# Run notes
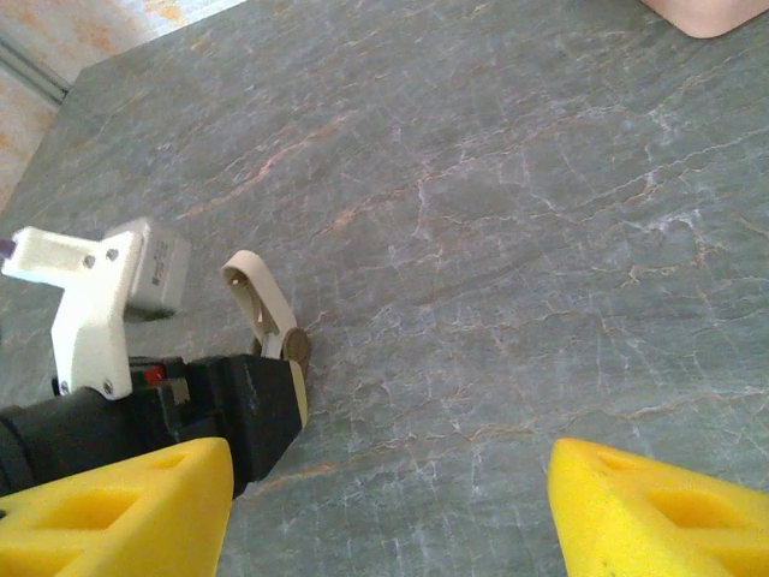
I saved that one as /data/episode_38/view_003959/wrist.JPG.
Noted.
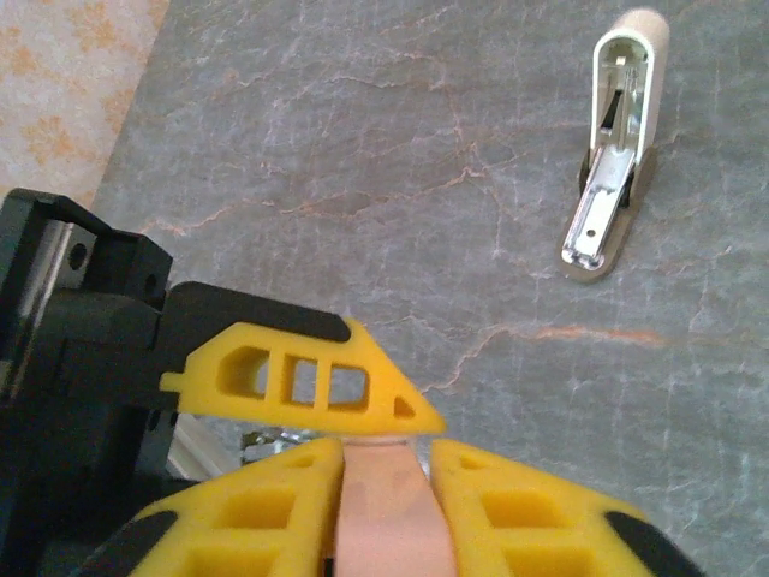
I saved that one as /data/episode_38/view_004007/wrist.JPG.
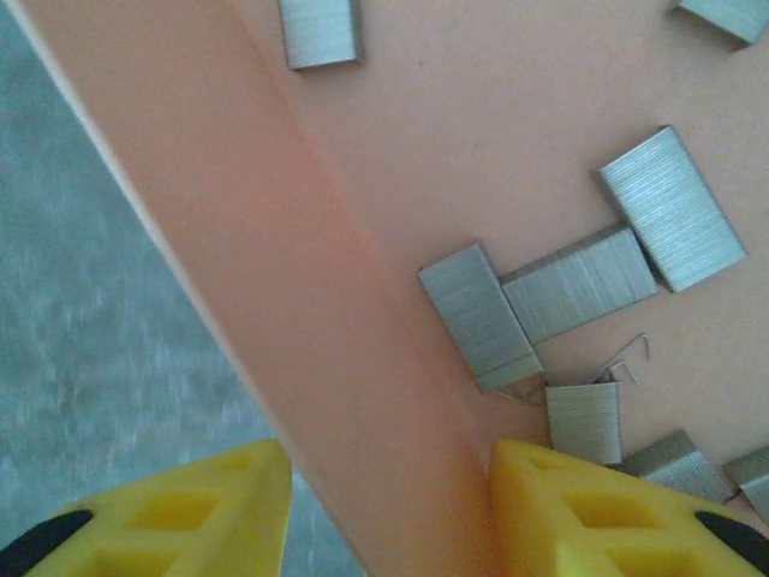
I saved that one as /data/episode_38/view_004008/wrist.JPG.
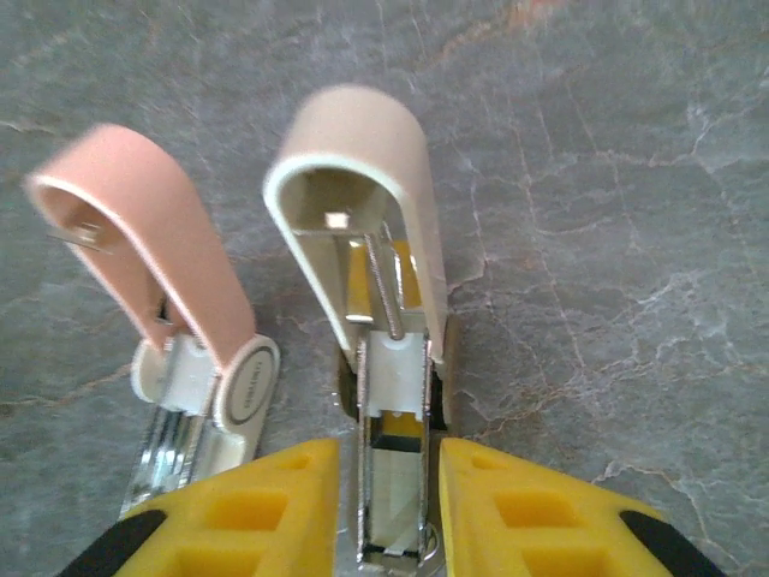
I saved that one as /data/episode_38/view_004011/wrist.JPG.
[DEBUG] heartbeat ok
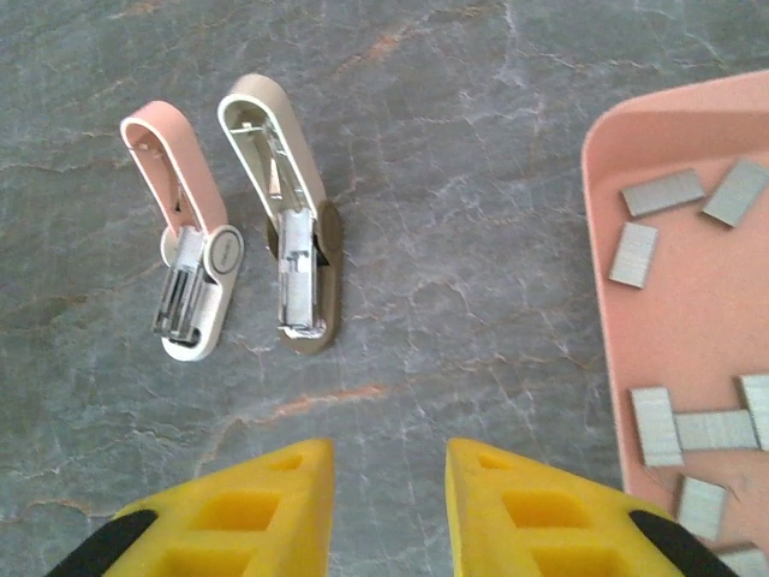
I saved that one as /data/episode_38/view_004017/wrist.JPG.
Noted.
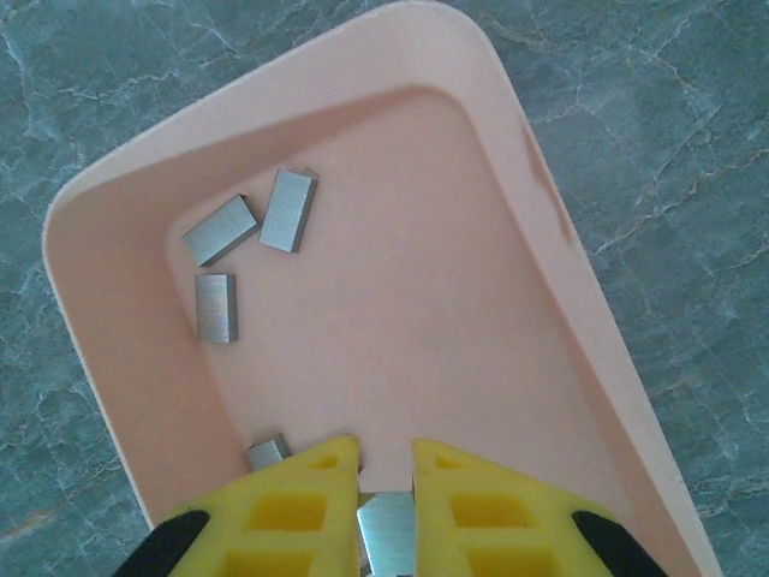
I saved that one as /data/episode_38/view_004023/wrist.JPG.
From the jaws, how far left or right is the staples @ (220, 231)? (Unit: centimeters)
left 5.9 cm

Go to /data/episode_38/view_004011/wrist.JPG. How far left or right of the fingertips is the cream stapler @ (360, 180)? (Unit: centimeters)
left 0.4 cm

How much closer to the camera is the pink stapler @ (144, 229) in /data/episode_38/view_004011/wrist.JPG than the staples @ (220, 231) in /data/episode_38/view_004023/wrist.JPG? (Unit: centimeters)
8.6 cm

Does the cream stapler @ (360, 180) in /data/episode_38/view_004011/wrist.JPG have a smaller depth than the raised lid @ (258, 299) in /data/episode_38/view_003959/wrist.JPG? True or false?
true

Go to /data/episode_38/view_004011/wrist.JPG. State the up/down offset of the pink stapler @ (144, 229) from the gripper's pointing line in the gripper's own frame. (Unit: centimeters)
up 4.7 cm

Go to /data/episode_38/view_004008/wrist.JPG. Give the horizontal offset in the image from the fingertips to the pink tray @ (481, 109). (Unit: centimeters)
right 1.5 cm

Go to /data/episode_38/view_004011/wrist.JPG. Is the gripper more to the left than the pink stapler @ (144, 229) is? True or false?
false

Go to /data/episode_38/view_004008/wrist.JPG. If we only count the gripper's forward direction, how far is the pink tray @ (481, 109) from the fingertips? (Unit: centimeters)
1.7 cm

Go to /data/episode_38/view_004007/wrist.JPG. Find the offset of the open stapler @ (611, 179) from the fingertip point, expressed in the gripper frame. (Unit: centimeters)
right 9.9 cm; up 2.3 cm; forward 14.1 cm

